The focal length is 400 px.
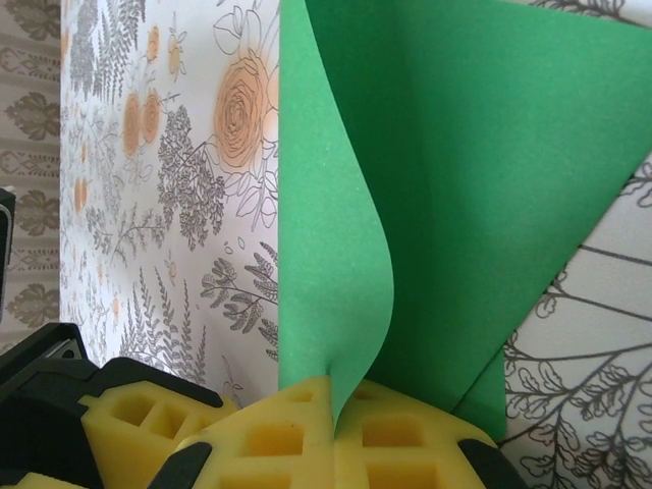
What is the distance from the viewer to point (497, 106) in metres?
0.067

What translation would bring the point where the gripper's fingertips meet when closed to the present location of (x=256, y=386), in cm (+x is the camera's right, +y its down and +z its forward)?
(-2.6, 1.3, 4.2)

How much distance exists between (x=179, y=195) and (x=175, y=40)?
0.250 feet

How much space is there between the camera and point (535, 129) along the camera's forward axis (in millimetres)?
63

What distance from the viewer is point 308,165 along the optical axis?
87 mm

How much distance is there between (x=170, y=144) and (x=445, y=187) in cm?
16.3

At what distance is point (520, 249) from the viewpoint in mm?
66

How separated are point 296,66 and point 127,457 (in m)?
0.112

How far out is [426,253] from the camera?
78 mm

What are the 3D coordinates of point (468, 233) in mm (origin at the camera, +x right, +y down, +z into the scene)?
(25, -2, 72)

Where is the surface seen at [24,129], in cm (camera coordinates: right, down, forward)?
(-43.8, -16.5, 56.6)

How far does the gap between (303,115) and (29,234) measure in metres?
0.664

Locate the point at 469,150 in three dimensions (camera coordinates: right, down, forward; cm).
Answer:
(2.5, -1.7, 7.1)

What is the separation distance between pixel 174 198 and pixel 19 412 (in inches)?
4.32

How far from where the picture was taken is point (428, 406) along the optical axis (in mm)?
73

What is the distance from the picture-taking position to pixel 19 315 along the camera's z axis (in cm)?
58.8

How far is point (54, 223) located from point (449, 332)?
2.266 feet

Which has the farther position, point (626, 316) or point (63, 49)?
point (63, 49)

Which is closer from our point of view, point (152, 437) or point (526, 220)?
point (526, 220)

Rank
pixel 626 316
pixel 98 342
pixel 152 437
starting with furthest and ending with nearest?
1. pixel 98 342
2. pixel 152 437
3. pixel 626 316

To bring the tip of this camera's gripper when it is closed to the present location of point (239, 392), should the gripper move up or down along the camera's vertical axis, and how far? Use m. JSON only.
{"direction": "down", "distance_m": 0.019}

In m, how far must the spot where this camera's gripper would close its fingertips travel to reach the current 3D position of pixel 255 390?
0.053

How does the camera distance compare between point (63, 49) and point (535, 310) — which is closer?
point (535, 310)

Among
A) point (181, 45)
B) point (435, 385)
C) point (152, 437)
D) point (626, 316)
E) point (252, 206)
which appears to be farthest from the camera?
point (181, 45)

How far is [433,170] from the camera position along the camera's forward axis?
0.253 ft

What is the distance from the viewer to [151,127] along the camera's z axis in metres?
0.222

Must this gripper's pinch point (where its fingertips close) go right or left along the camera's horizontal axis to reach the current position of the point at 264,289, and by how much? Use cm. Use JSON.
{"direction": "left", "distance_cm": 2.2}
